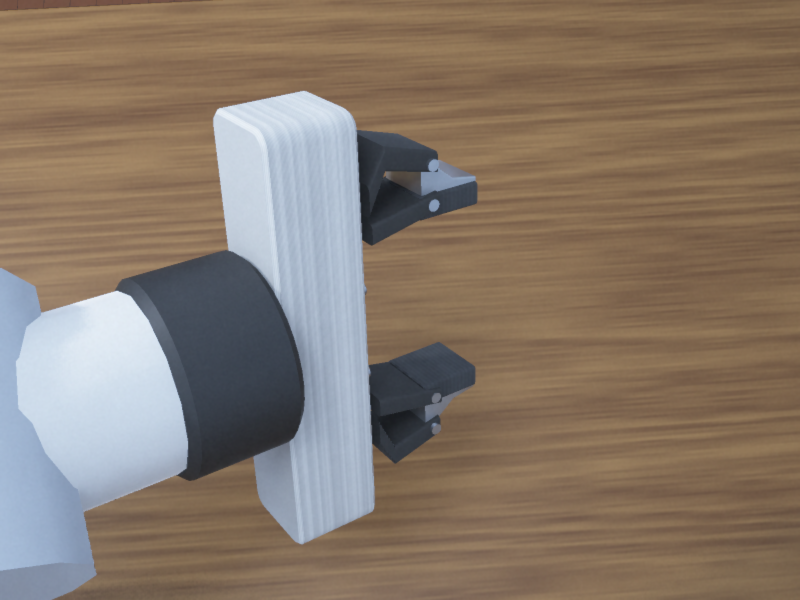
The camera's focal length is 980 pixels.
**what depth is the surface at (102,509) at
(a) 1091 mm
(b) 518 mm
(c) 4842 mm
(d) 2299 mm**
b

**Report the depth value at the surface at (152,63).
(a) 2492 mm
(b) 1240 mm
(c) 307 mm
(d) 617 mm**
d

**How far into the scene is the surface at (450,280), counting from the camera?
(a) 570 mm
(b) 305 mm**
a

**Based on this photo, what's the distance between the surface at (166,287) and the surface at (152,63)?
(a) 181 mm
(b) 350 mm
(c) 94 mm**
b

**Can you tell how far the surface at (166,287) is from the camera?
(a) 984 mm
(b) 1754 mm
(c) 310 mm
(d) 552 mm**
c

**More than 1400 mm between the camera and the surface at (710,311)?
(a) No
(b) Yes**
a

